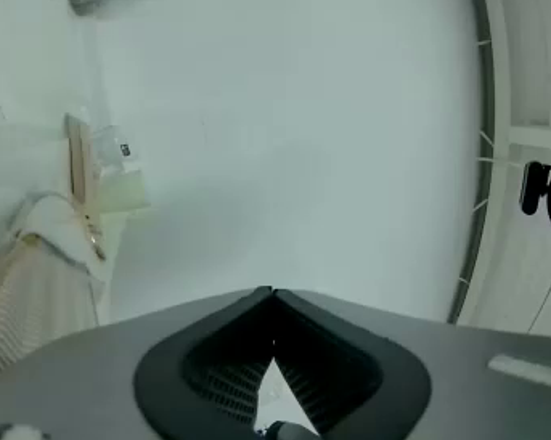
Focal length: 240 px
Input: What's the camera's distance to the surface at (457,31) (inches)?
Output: 32.8 in
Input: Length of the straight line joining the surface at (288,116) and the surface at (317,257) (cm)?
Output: 49.3 cm
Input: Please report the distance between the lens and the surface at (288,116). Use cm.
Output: 62.6 cm
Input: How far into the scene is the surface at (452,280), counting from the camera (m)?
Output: 1.640 m
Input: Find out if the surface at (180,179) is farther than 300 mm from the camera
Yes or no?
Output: Yes
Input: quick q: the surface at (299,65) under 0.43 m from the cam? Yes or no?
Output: No
